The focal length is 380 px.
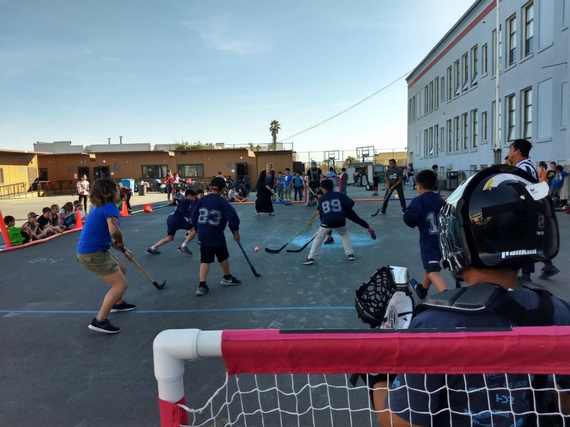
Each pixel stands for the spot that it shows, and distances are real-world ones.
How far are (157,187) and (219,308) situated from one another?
1270 inches

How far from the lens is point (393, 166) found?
13.4 metres

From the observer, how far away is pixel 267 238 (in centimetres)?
1009

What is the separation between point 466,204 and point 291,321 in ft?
11.5

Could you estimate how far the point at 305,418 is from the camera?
2814mm

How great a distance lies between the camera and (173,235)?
890cm

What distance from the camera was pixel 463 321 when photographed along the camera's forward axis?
3.64 ft

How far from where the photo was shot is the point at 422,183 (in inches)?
187

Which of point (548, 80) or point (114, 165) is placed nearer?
point (548, 80)

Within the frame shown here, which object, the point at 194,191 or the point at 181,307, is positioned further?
the point at 194,191

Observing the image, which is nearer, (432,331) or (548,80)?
(432,331)

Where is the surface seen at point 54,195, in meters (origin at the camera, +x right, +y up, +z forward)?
(-21.16, 1.66, 34.91)

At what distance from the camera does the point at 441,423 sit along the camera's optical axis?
117cm

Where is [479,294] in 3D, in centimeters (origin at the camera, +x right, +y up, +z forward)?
(57, -24, 112)

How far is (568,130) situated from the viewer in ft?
48.2

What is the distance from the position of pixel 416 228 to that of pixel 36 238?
10417 millimetres

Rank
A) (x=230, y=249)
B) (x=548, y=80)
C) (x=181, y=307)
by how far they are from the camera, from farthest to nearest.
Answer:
(x=548, y=80)
(x=230, y=249)
(x=181, y=307)

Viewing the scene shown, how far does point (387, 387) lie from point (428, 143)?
1475 inches

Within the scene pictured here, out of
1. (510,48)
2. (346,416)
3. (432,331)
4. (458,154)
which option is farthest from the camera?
(458,154)

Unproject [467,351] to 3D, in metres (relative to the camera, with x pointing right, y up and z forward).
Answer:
(0.50, -0.38, 1.04)

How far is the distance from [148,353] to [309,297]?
2315 mm

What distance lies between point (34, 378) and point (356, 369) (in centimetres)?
355

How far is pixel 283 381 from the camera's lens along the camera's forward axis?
3176mm
